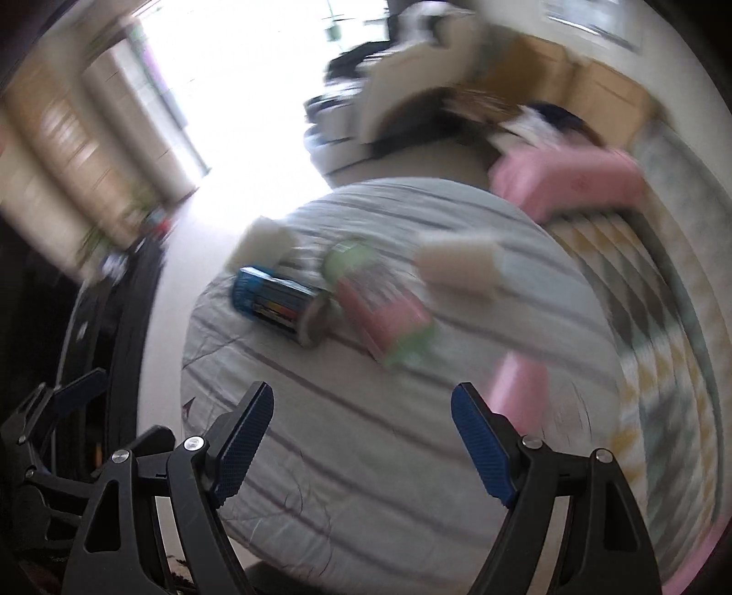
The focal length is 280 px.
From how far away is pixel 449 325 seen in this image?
0.968 ft

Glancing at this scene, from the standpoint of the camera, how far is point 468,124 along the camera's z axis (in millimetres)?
1578

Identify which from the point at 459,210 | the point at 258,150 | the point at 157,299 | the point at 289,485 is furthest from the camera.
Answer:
the point at 258,150

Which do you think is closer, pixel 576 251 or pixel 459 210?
pixel 459 210

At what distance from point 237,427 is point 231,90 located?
9.829 ft

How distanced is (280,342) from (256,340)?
3.4 centimetres

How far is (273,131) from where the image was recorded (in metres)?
2.240

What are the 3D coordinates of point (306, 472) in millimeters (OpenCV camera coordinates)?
(-55, 160, 249)

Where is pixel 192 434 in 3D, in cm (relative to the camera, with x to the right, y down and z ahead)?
(-21.3, 15.3, 28.8)

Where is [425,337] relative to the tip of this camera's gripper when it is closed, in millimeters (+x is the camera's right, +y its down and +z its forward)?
(59, -14, 131)

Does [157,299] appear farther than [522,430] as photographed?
Yes

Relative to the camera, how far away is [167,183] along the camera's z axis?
1.870m

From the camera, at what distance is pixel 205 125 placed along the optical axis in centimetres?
192.0

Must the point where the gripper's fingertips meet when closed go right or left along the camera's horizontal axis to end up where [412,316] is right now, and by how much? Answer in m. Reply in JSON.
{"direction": "right", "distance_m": 0.044}

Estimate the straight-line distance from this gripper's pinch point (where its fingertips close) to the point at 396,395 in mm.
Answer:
154

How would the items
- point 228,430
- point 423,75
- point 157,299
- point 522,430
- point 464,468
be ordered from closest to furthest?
1. point 228,430
2. point 522,430
3. point 464,468
4. point 423,75
5. point 157,299

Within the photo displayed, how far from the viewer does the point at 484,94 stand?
1.259 m

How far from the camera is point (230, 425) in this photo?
0.271 feet

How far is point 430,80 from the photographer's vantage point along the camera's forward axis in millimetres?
1227

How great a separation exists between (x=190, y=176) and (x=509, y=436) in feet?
9.123

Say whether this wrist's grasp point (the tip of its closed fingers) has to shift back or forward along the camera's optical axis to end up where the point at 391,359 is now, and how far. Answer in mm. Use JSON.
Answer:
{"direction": "forward", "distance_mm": 127}

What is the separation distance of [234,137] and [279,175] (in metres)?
1.169

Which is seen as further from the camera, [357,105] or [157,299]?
[157,299]

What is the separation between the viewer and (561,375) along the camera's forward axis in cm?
23.9

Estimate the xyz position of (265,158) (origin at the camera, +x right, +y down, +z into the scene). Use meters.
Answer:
(-0.797, -1.297, 2.008)

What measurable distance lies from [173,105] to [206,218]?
1203 mm

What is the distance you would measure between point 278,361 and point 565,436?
0.326 m
